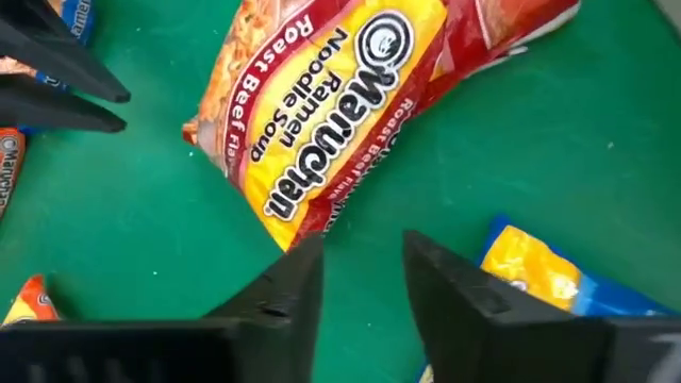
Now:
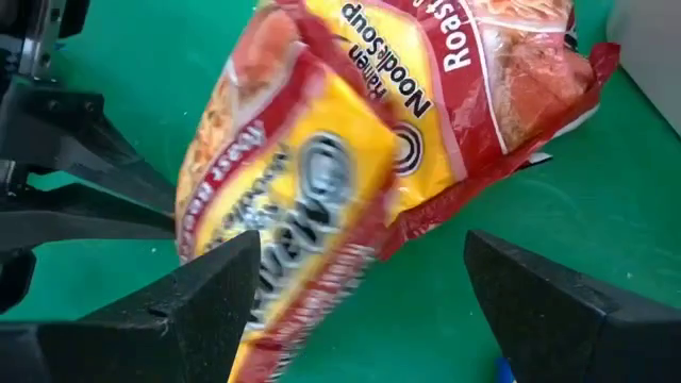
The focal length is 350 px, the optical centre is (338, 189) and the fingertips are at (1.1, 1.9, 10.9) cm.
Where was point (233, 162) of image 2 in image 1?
[279, 54]
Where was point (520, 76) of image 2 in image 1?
out of view
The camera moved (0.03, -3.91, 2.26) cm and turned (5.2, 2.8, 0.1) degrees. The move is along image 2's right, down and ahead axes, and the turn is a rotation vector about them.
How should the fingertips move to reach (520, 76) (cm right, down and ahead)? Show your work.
In image 1: out of view, so can't triangulate
Estimated depth ≈ 12.0 cm
Right of the camera = (x − centre x) × depth / focal length = (520 − 338) × 12.0 / 350 = 6.2 cm
Down from the camera = (y − centre y) × depth / focal length = (76 − 189) × 12.0 / 350 = -3.9 cm
Offset = (right, down, depth) − fingertips = (6.2, -3.9, 12.0) − (1.1, 1.9, 10.9) = (5.1, -5.8, 1.1) cm
Would closing now pinch that exact spot? no
